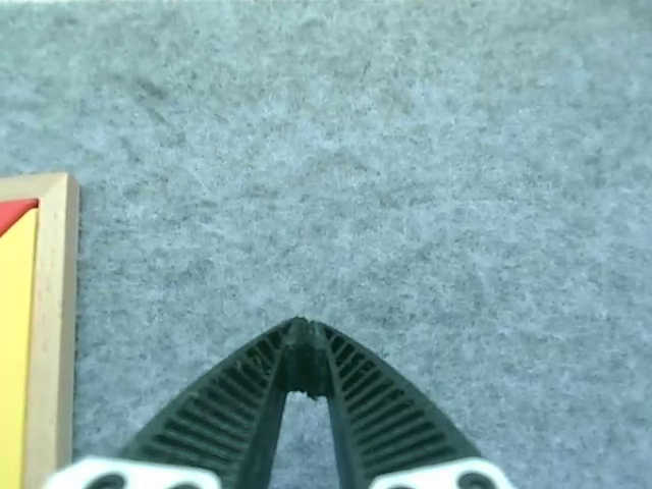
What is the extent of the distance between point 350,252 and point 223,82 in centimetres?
8.5

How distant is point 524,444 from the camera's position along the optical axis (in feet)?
0.479

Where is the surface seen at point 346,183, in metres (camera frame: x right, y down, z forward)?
(0.003, -0.022, 0.169)

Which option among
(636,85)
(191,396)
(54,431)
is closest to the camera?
(191,396)

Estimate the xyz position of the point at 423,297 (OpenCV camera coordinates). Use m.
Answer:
(0.029, 0.018, 0.156)

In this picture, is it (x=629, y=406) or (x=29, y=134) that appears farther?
(x=29, y=134)

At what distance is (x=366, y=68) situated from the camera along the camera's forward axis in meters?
0.185

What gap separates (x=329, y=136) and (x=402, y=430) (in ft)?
0.386

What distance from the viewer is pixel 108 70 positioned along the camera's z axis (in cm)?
18.2

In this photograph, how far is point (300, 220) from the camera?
16.4 centimetres

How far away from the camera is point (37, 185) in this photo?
15.7 centimetres

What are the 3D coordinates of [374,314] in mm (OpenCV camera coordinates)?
(12, 23, 154)

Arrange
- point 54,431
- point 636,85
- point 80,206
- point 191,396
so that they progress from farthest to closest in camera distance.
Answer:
point 636,85 → point 80,206 → point 54,431 → point 191,396

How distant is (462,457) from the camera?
8.1 cm

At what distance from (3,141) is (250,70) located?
96 millimetres

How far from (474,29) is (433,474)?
178 mm

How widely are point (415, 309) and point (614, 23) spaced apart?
15.4 cm

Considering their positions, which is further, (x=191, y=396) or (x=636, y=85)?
(x=636, y=85)

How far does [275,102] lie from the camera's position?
7.04 inches

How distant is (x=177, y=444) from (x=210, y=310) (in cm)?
7.5

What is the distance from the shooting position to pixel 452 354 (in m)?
0.152

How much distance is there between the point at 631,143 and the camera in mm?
178
